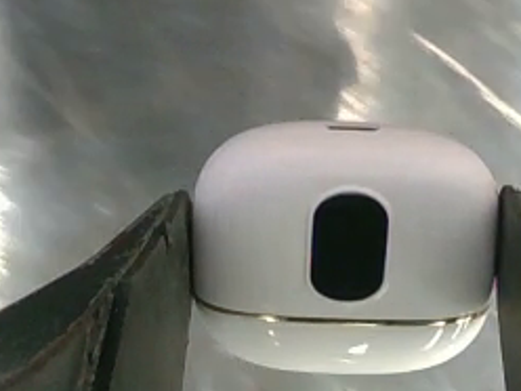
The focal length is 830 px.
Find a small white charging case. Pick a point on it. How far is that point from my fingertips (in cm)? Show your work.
Where the fingertips would meet: pixel (349, 207), depth ≈ 14.9 cm
Small white charging case: pixel (343, 238), depth ≈ 13.1 cm
Ahead = object depth - fingertip depth = 13.1 - 14.9 = -1.8 cm
Right of the fingertips ≈ -0.1 cm
Down from the fingertips ≈ 0.3 cm
Distance = √(ahead² + right² + down²) = √((-1.8)² + (-0.1)² + 0.3²) = 1.8 cm
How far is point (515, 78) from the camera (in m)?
0.20
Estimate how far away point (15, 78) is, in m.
0.16
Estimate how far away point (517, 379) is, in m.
0.12
